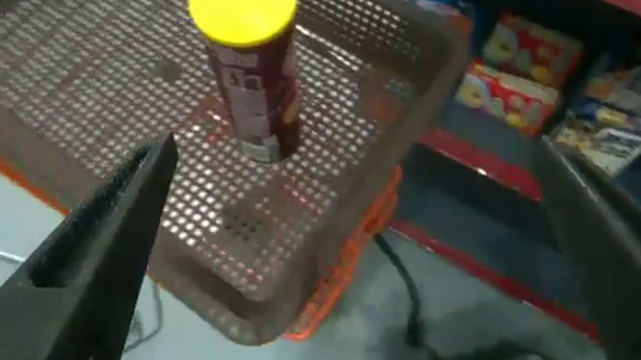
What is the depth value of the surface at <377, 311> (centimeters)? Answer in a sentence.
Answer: The surface at <377, 311> appears at a camera distance of 107.7 cm.
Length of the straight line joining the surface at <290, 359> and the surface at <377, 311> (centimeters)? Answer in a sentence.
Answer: In the real scene, the surface at <290, 359> and the surface at <377, 311> are separated by 22.8 cm, point to point.
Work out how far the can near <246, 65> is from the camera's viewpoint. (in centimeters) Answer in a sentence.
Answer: The camera sees the can near <246, 65> at a depth of 34.0 cm.
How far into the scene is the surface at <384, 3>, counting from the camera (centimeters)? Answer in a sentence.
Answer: The surface at <384, 3> is at a depth of 48.5 cm.
